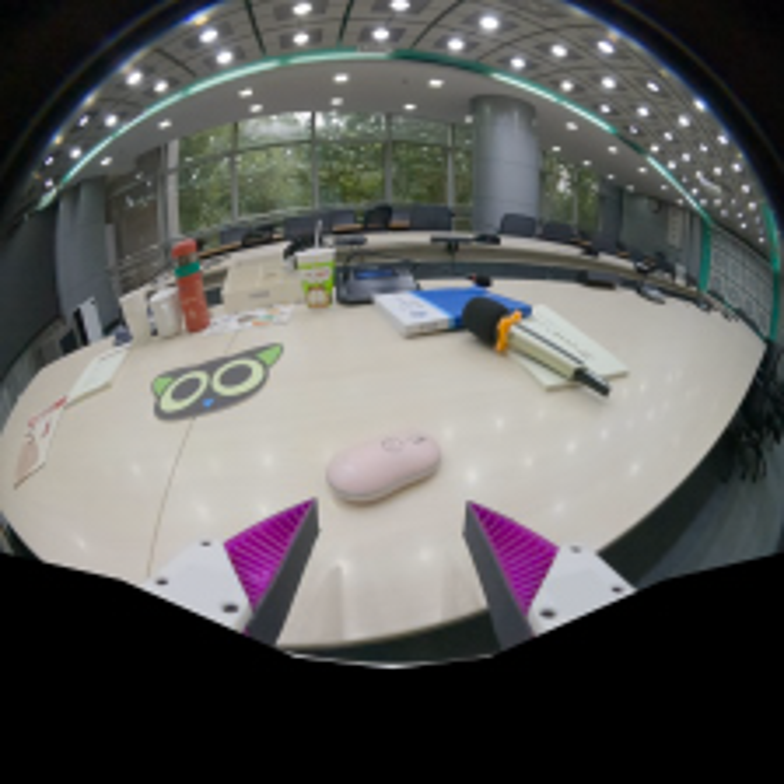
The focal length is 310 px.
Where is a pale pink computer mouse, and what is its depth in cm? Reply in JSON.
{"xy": [383, 467], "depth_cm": 25.2}
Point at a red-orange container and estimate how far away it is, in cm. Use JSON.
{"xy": [190, 271], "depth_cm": 54.1}
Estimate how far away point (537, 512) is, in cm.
22.9
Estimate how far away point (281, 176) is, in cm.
392.7
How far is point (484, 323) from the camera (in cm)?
45.8
